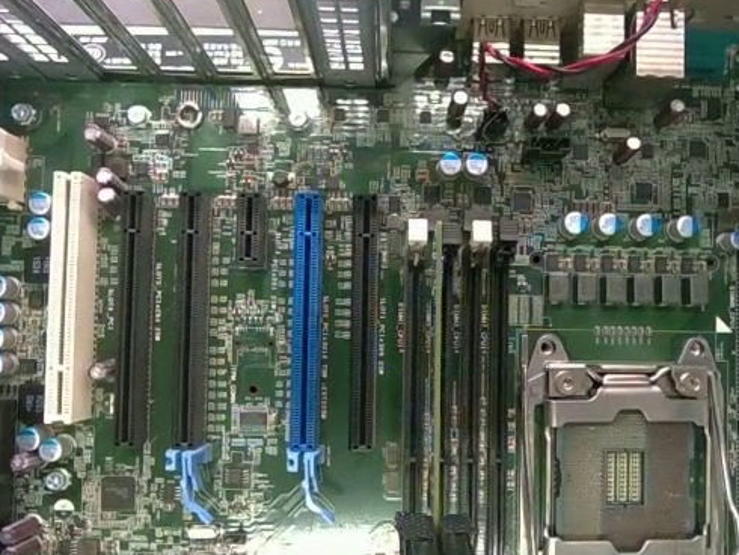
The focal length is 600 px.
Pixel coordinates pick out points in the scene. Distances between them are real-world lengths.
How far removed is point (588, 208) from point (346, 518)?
0.144 metres

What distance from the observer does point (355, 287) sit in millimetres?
216

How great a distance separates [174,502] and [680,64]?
23.1 cm

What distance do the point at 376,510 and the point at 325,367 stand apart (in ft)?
0.180

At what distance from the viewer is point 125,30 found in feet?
0.637

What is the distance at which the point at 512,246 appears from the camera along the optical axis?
8.00 inches

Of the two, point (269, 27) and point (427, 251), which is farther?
point (427, 251)

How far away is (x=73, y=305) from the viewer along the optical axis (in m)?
0.207

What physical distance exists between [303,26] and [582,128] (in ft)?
0.355

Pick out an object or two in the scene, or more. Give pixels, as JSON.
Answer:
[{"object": "ram", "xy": [439, 394]}]

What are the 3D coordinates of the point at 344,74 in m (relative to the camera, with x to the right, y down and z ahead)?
(-0.008, -0.072, 0.216)

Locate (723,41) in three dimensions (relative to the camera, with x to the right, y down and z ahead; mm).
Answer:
(129, -86, 212)

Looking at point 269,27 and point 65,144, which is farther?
point 65,144

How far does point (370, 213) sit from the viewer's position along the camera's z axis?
21.3cm

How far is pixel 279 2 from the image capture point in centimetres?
17.3

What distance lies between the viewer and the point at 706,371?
0.681ft

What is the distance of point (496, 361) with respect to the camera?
0.212m

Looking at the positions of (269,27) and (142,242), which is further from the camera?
(142,242)
